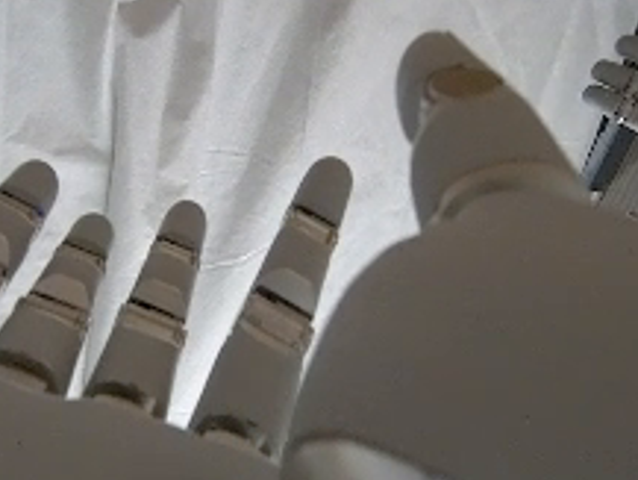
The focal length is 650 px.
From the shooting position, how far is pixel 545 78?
103.8 cm

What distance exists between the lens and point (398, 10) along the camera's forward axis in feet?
2.740

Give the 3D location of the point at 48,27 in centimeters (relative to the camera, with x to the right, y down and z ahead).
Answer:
(-27.5, -19.8, 62.3)

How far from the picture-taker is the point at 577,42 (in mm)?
1045

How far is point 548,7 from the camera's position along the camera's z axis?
0.979 meters

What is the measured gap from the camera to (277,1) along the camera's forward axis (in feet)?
2.489

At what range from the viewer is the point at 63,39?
633 mm

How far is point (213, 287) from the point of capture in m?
0.868

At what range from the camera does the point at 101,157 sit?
703 mm

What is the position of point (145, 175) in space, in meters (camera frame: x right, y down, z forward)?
(-0.200, -0.068, 0.717)

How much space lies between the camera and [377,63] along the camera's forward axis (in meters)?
0.851
